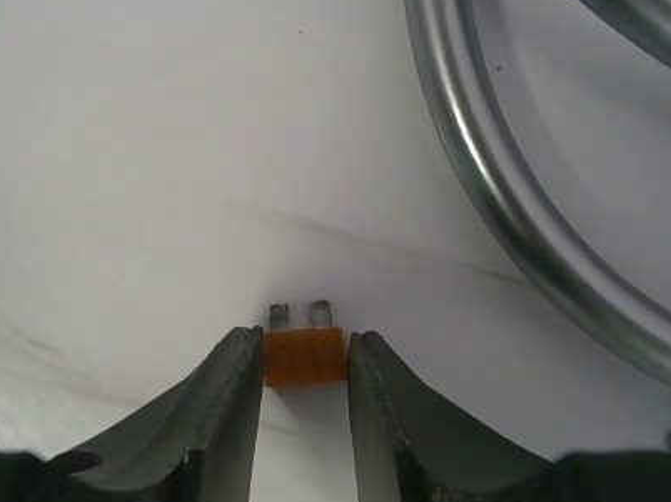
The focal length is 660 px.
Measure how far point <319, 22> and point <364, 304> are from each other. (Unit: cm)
6.5cm
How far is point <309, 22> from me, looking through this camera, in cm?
14.9cm
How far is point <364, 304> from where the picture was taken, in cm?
15.2cm
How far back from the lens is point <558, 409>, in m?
0.154m
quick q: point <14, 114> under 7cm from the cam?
no
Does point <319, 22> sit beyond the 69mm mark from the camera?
yes
